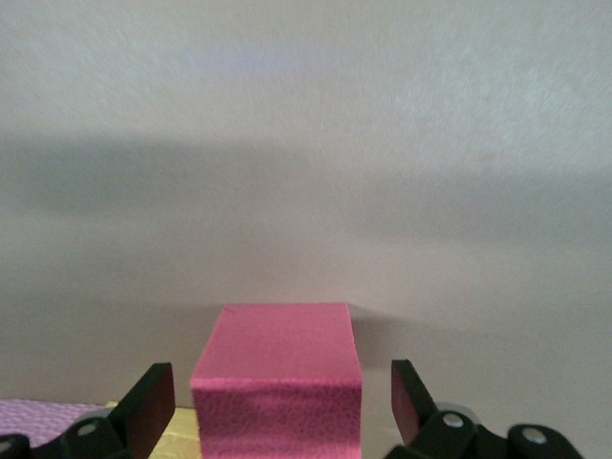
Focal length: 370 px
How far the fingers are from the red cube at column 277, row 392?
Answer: 4.5 cm
